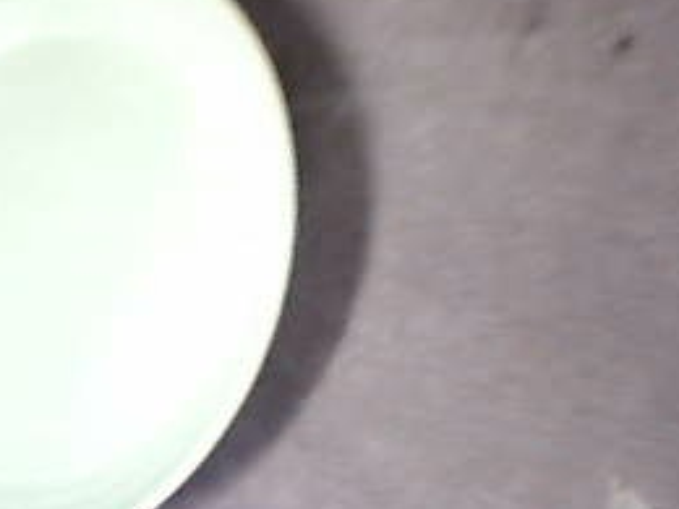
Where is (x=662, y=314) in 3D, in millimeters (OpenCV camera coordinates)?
(76, 15, 289)

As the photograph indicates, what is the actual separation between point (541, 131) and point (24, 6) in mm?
168

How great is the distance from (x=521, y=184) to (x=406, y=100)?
4.1 centimetres

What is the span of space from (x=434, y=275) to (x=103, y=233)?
10.1 centimetres

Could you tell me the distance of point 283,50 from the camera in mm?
344

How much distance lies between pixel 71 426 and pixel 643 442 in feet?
0.511

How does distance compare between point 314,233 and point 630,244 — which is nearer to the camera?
point 630,244

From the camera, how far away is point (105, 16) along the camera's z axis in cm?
35.7

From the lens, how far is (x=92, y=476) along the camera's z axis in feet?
1.061

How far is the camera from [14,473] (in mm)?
336

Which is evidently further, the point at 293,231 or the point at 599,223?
the point at 293,231

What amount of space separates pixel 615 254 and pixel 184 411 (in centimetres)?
11.8

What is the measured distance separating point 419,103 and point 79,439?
134 millimetres

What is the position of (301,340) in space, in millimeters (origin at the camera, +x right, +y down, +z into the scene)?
(-10, 24, 320)

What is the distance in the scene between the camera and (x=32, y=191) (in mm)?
358

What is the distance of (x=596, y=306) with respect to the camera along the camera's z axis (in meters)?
0.295

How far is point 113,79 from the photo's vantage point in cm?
35.4

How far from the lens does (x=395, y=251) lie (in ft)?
1.037

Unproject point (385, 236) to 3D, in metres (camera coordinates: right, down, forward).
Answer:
(0.012, -0.005, 0.318)

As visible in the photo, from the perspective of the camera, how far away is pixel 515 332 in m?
0.300

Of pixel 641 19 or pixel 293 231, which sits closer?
pixel 641 19
